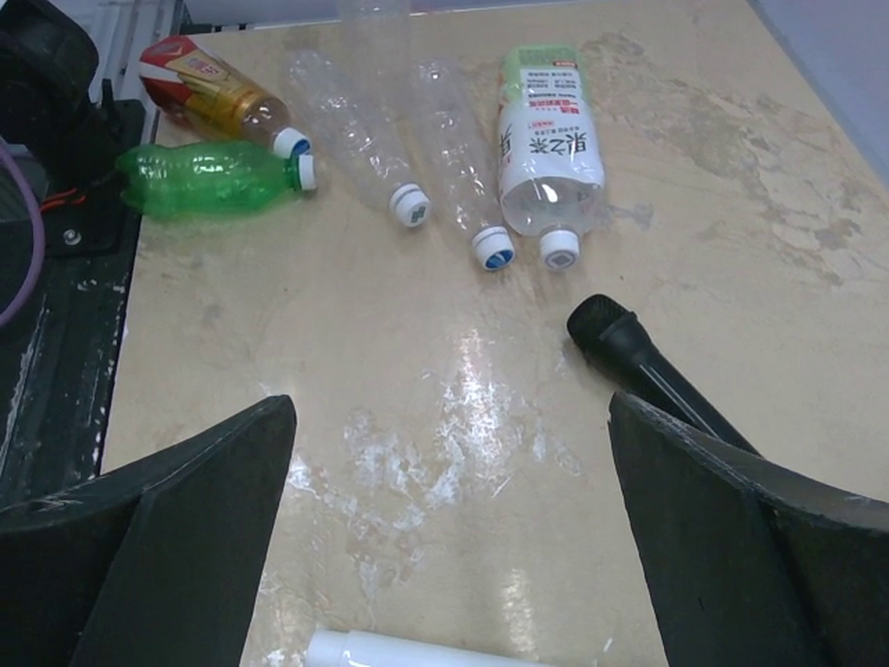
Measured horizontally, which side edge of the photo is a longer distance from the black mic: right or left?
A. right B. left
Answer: B. left
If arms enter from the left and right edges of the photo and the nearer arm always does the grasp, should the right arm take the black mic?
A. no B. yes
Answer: B. yes
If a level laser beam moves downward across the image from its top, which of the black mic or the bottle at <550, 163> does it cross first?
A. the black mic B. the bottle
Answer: B. the bottle
